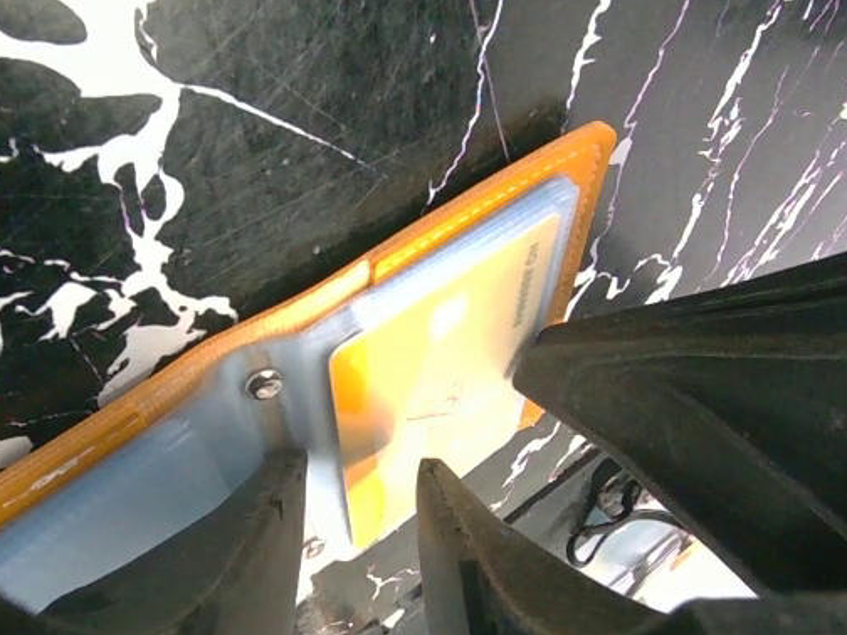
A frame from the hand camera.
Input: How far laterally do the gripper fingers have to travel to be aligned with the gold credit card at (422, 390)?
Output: About 14mm to the right.
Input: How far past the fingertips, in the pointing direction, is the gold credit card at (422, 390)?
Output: 12mm ahead.
